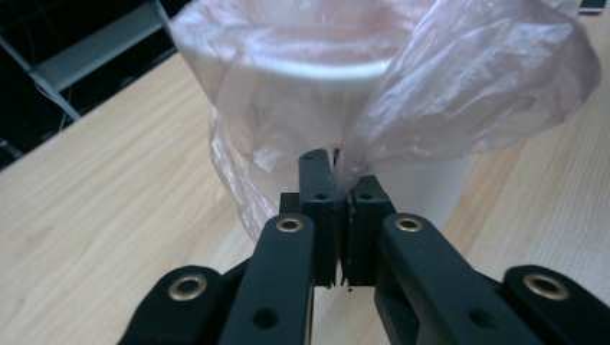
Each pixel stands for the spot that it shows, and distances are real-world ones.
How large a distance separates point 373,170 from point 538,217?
0.165 metres

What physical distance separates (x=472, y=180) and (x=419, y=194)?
0.318 ft

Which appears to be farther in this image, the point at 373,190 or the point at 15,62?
the point at 15,62

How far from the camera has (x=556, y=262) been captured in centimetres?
18.3

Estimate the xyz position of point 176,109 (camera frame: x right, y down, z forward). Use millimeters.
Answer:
(-167, -82, 403)

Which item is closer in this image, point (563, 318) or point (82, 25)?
point (563, 318)

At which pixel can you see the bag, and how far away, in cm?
[466, 85], 9.5 cm

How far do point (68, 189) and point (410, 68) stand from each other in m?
0.392

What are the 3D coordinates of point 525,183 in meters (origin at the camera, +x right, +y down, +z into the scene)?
(0.157, 0.007, 0.220)

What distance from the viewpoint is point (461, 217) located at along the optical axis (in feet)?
0.706

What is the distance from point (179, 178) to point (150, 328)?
11.10 inches

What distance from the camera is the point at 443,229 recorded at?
212 millimetres

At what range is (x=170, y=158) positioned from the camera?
0.337 metres

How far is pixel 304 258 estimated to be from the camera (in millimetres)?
64

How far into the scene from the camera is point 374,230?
85 millimetres

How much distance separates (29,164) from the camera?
1.318ft

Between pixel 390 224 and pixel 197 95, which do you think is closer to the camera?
pixel 390 224

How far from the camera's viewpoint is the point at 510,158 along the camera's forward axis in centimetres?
23.6
